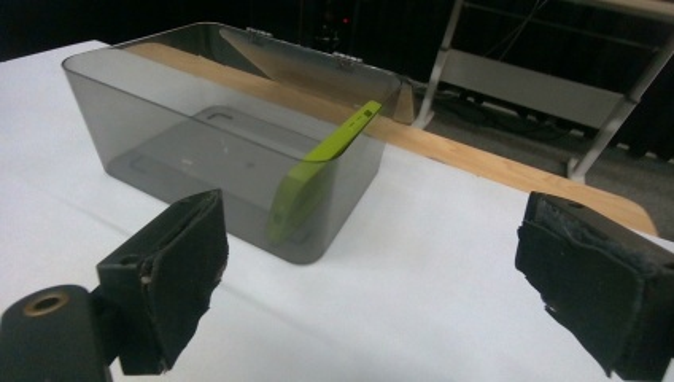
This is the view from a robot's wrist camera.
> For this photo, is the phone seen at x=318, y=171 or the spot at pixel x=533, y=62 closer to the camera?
The phone seen at x=318, y=171
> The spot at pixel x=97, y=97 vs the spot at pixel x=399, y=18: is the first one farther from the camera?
No
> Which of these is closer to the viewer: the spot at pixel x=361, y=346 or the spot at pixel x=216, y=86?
The spot at pixel x=361, y=346
